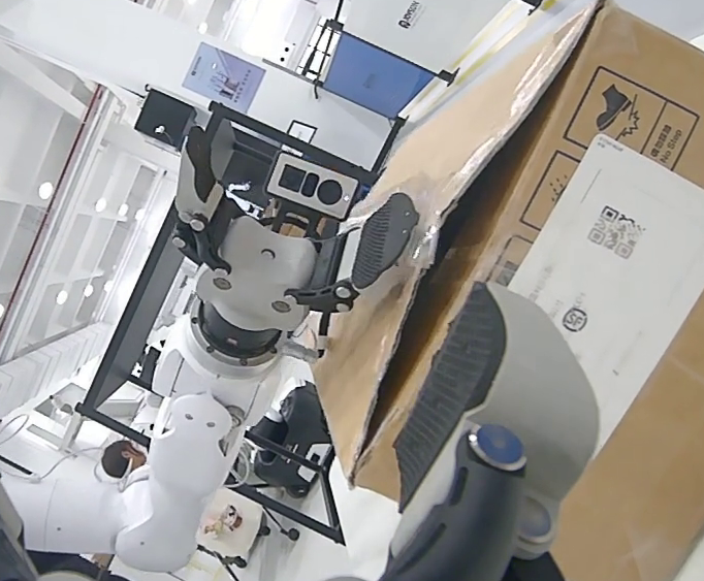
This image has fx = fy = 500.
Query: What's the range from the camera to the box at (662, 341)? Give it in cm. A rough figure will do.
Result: about 25 cm
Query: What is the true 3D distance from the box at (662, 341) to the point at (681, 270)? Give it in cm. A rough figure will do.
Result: about 3 cm
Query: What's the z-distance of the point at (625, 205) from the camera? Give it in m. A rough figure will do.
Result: about 0.23 m
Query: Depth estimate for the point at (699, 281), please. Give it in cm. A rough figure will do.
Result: about 24 cm
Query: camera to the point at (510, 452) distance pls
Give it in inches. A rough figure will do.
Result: about 3 in
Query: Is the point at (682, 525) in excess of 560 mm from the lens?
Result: no
